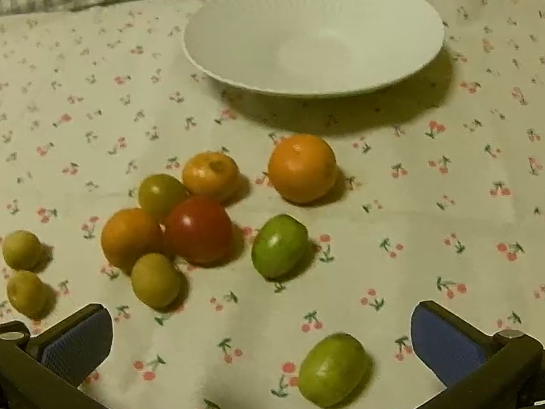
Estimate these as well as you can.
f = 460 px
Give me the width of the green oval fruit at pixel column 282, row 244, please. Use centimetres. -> 3.5cm.
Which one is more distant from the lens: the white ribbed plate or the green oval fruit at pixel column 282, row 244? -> The white ribbed plate.
